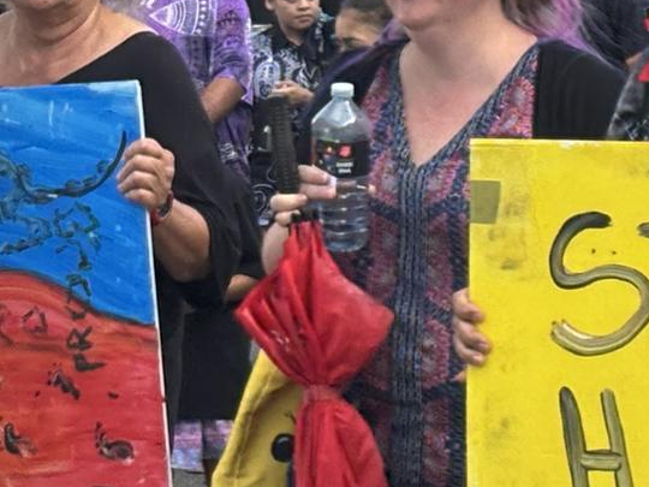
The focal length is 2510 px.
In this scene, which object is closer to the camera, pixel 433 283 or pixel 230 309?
pixel 433 283

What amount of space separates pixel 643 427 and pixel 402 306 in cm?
61

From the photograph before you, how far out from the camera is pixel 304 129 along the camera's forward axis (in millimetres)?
4378

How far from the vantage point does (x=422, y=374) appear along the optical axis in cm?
413

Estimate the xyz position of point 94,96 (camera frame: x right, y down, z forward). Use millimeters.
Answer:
(-420, -268, 4585)

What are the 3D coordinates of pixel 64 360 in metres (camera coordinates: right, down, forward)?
(-0.49, 0.22, 4.74)

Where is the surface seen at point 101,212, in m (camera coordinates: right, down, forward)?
(-0.41, -0.06, 4.66)

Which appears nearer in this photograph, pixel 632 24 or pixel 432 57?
pixel 432 57

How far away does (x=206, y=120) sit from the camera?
4.83 metres

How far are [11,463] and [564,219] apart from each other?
1527mm

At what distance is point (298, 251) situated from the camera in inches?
164

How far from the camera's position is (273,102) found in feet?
15.3

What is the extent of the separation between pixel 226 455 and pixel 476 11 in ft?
2.87

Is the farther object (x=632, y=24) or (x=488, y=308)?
(x=632, y=24)

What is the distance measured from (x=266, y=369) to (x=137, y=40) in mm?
797

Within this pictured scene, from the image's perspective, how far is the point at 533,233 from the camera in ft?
12.1

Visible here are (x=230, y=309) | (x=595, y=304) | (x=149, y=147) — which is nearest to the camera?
(x=595, y=304)

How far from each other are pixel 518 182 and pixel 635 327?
27 cm

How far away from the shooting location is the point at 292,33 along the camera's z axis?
934 centimetres

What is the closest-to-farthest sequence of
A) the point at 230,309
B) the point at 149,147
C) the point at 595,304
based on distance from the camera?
the point at 595,304 → the point at 149,147 → the point at 230,309

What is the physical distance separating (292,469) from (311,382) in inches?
7.2

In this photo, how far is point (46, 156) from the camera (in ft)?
15.4

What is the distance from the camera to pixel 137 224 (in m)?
4.61
